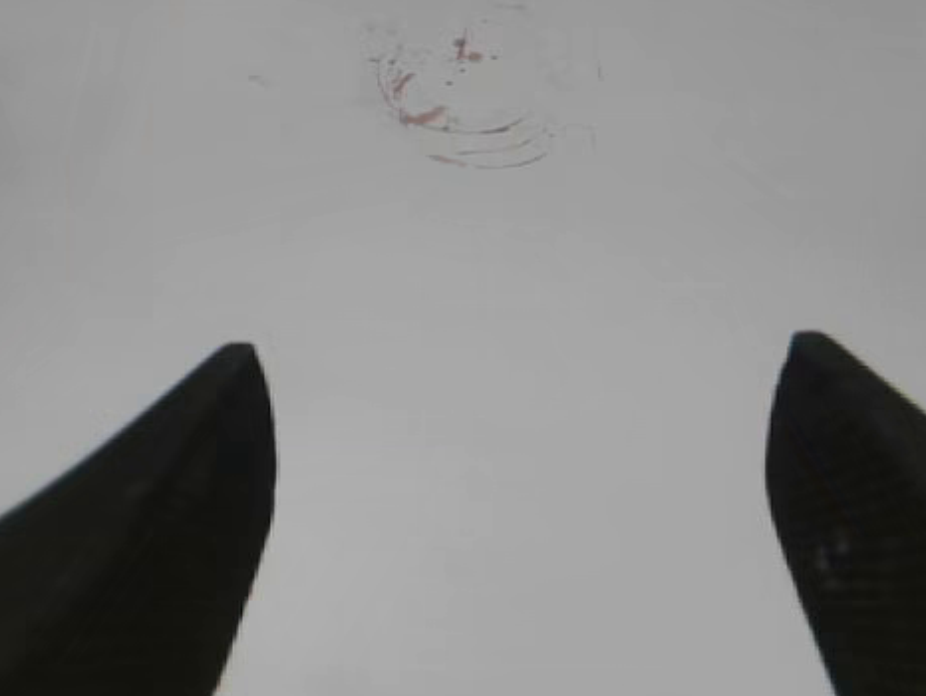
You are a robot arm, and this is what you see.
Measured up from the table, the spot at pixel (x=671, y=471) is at 0.0 centimetres.
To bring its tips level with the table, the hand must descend 20.0 centimetres.
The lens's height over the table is 31.0 centimetres.
